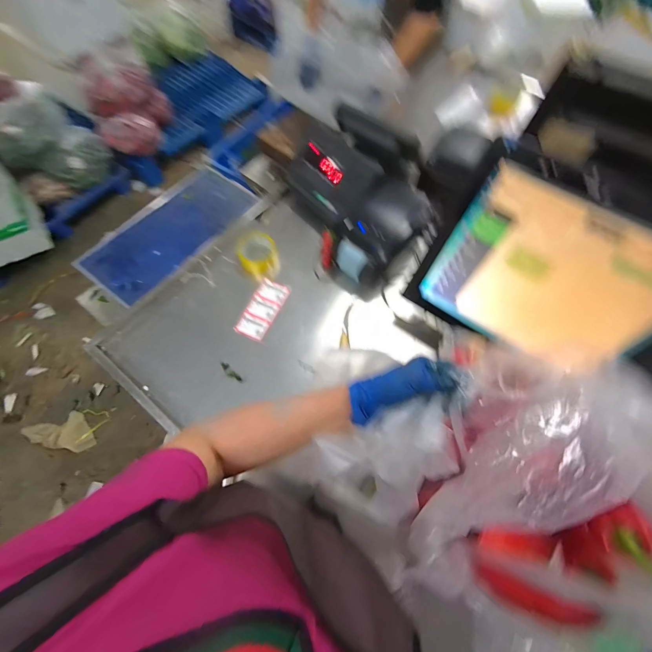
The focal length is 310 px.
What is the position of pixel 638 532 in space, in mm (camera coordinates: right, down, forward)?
(314, 207, 309)

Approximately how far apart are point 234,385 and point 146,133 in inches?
75.73

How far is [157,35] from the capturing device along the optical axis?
1956mm

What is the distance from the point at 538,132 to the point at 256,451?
81.1 cm

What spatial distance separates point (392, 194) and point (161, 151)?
6.029 ft

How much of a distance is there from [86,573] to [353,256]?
64.9cm

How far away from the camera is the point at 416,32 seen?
1.048 metres

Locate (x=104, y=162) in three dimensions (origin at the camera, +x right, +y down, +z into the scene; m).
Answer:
(-1.275, -0.939, 1.773)

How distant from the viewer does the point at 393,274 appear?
2.448 feet

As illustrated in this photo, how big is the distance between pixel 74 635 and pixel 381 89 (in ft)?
4.736

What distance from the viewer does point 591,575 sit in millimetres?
340

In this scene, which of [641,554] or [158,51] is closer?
[641,554]

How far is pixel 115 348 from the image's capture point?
682 mm

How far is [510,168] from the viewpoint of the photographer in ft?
1.561

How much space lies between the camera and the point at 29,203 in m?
1.590

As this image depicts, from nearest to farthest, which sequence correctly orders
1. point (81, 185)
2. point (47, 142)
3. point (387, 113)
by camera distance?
1. point (387, 113)
2. point (47, 142)
3. point (81, 185)

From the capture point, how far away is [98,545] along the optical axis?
0.194m

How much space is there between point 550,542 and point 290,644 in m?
0.351

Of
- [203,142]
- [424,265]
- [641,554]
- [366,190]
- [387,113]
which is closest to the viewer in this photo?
[641,554]

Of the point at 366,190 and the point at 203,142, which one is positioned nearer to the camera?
the point at 366,190

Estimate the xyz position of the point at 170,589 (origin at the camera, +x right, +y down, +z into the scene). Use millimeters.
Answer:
(-98, 166, 194)

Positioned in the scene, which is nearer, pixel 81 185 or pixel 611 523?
pixel 611 523

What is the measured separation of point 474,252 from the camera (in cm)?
57.1
